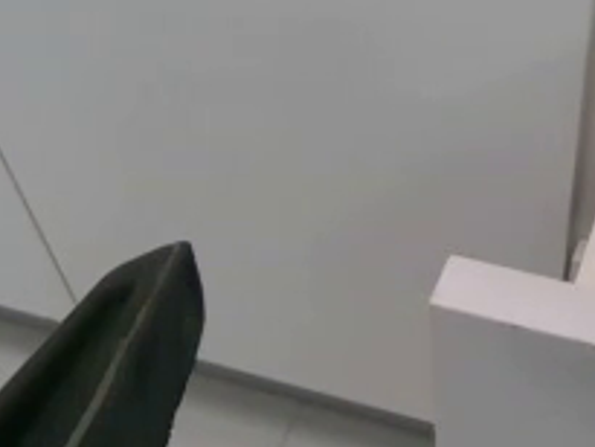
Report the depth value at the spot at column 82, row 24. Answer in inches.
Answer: 22.6
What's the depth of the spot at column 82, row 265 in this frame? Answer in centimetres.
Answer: 77.0
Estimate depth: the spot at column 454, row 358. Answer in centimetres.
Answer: 23.5
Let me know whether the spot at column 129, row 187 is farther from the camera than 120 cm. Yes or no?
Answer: no
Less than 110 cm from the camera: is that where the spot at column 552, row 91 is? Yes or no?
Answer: yes
